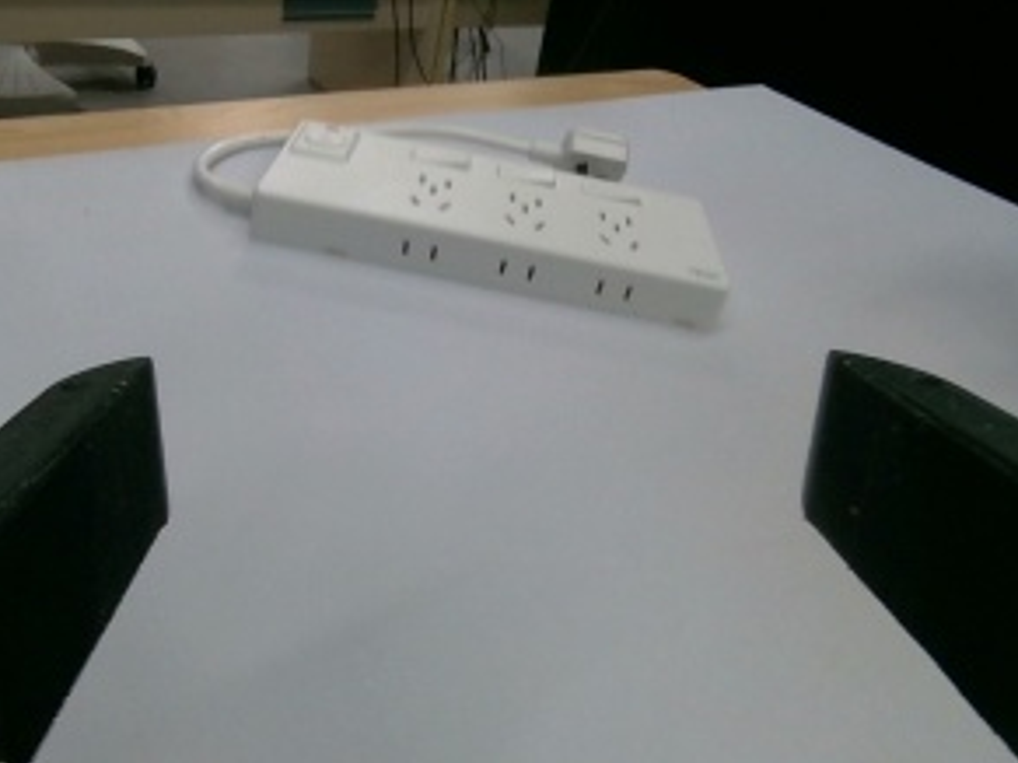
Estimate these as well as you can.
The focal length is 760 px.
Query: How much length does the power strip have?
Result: 0.21 m
